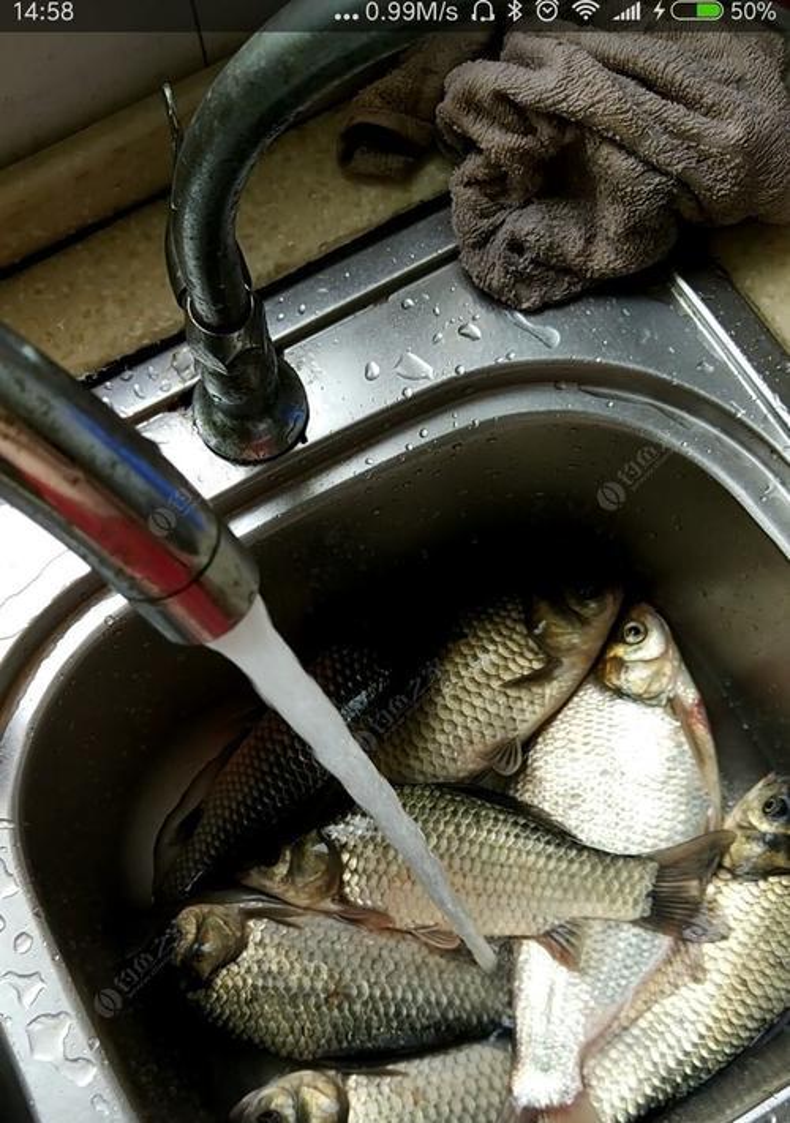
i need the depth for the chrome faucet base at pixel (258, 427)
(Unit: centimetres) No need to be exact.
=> 76 centimetres
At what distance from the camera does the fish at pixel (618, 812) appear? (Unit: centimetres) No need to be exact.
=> 84 centimetres
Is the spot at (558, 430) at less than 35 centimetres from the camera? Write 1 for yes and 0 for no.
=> 0
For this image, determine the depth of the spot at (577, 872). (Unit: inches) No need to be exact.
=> 31 inches
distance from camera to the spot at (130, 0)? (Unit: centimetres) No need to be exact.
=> 75 centimetres
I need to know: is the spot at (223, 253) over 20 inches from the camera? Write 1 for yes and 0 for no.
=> 1
